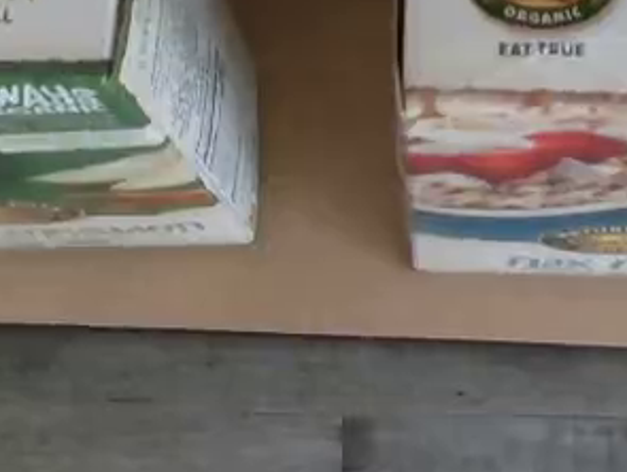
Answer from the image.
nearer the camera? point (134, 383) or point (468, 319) point (468, 319)
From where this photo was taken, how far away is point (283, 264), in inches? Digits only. 17.8
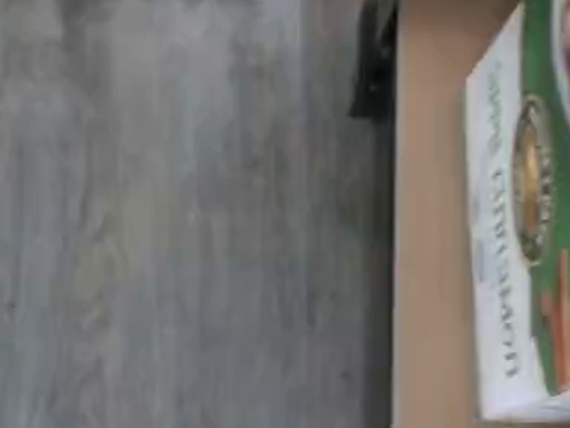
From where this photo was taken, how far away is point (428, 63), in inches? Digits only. 16.7
